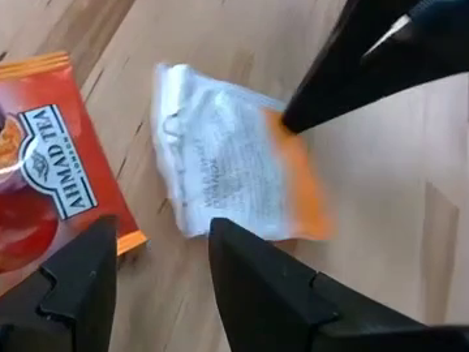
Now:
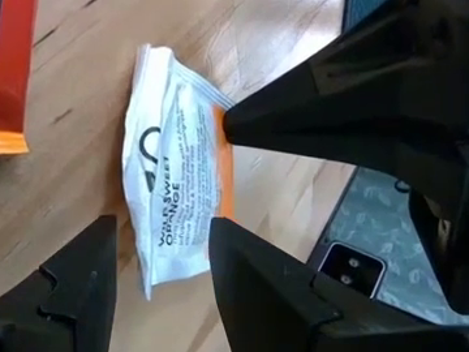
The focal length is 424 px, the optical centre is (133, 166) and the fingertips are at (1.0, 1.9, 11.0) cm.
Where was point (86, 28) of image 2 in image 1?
[144, 146]
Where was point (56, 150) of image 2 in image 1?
[169, 230]
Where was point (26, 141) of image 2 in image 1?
[143, 234]
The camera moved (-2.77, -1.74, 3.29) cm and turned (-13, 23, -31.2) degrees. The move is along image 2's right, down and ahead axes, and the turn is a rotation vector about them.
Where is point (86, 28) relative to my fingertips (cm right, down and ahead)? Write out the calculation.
Match in image 1: (144, 146)
Lens distortion: small
Without the rotation = (144, 146) rotated by (13, -23, 31.2) degrees = (10, 6)
Parallax in x = 10 - 86 = -76 px
Pixels from centre = 10 - 133 = -123 px
Depth = (focal length · move right - pixels from centre · move ahead) / parallax = (424 · (-2.77) - (-123) · 3.29) / (-76) = (-1174.48 - (-404.67)) / (-76) = -769.81 / (-76) = 10.1 cm
Right of the camera = (x - centre x) · depth / focal length = (86 - 133) · 10.1 / 424 = -1.1 cm
Down from the camera = (y - centre y) · depth / focal length = (28 - 166) · 10.1 / 424 = -3.3 cm
Offset = (right, down, depth) - fingertips = (-1.1, -3.3, 10.1) - (1.0, 1.9, 11.0) = (-2.1, -5.2, -0.9) cm
Between the fingers? no
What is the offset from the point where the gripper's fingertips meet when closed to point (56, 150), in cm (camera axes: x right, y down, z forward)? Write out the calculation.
Match in image 1: (169, 230)
Lens distortion: small
Without the rotation = (169, 230) rotated by (13, -23, 31.2) degrees = (-12, 100)
Parallax in x = -12 - 56 = -68 px
Pixels from centre = -12 - 133 = -145 px
Depth = (focal length · move right - pixels from centre · move ahead) / parallax = (424 · (-2.77) - (-145) · 3.29) / (-68) = (-1174.48 - (-477.05)) / (-68) = -697.43 / (-68) = 10.3 cm
Right of the camera = (x - centre x) · depth / focal length = (56 - 133) · 10.3 / 424 = -1.9 cm
Down from the camera = (y - centre y) · depth / focal length = (150 - 166) · 10.3 / 424 = -0.4 cm
Offset = (right, down, depth) - fingertips = (-1.9, -0.4, 10.3) - (1.0, 1.9, 11.0) = (-2.9, -2.3, -0.7) cm
Between the fingers? no
